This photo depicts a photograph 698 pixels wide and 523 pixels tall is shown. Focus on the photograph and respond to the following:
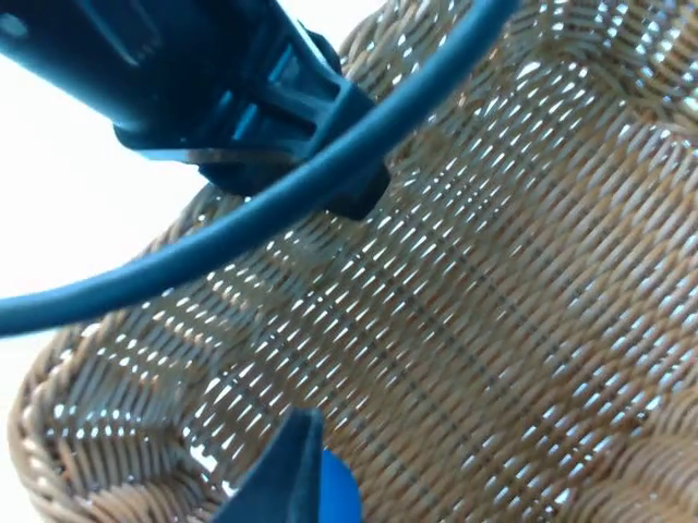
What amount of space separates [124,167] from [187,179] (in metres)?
0.042

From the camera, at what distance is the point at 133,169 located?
0.433m

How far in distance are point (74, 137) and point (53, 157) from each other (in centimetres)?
1.8

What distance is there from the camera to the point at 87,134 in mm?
441

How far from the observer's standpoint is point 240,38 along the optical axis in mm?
189

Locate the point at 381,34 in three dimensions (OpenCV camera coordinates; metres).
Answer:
(0.011, -0.079, 0.214)

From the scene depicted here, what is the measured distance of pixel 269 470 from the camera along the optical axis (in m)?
0.093

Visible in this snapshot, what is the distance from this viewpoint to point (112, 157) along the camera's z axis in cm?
43.6

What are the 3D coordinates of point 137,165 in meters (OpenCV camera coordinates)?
(-0.136, -0.075, 0.434)

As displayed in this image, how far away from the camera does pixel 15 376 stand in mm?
395

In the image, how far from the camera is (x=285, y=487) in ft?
0.288

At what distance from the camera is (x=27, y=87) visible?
0.453 m

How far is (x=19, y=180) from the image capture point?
43.4 cm

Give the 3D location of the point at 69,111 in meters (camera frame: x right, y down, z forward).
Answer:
(-0.186, -0.113, 0.447)

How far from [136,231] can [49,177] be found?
0.071 meters

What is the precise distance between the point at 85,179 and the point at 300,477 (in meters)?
0.390
